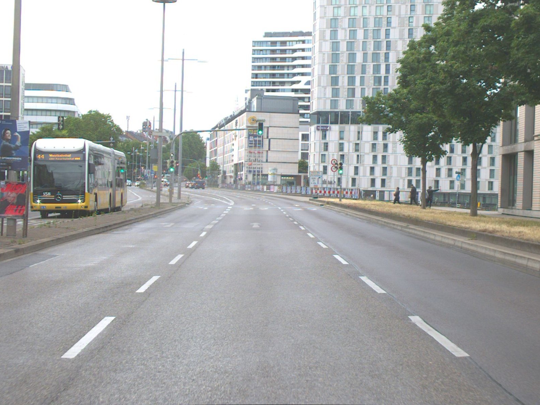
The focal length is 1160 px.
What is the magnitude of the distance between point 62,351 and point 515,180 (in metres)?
60.4

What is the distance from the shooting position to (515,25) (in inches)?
1371

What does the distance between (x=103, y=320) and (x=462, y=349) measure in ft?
14.1

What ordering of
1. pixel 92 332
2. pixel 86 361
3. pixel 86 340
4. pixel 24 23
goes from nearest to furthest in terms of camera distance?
1. pixel 86 361
2. pixel 86 340
3. pixel 92 332
4. pixel 24 23

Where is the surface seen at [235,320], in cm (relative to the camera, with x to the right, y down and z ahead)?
(-40, 136, 1337)

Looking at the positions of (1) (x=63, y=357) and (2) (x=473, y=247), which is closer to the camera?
(1) (x=63, y=357)

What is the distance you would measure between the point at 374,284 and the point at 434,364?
863cm

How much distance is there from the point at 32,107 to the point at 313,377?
62.9 ft

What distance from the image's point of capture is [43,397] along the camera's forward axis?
8.34m

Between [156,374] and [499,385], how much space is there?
9.07 feet

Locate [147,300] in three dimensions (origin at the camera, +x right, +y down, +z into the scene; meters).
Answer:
(-1.66, 1.32, 15.65)

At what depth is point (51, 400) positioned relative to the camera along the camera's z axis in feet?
27.0

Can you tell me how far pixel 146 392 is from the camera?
28.5ft

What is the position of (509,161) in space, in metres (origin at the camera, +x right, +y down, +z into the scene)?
(14.34, -2.42, 69.29)

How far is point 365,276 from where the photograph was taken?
2027cm

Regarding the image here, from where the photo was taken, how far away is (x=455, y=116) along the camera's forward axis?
53305 millimetres

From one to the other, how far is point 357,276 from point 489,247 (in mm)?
7704

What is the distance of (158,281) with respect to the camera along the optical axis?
1890 centimetres

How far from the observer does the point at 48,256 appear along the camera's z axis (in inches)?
968

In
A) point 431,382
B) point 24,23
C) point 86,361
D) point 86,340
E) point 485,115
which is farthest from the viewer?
point 485,115

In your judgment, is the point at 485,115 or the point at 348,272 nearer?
the point at 348,272

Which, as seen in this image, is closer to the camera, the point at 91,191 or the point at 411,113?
the point at 91,191

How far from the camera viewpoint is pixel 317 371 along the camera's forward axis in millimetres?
9707
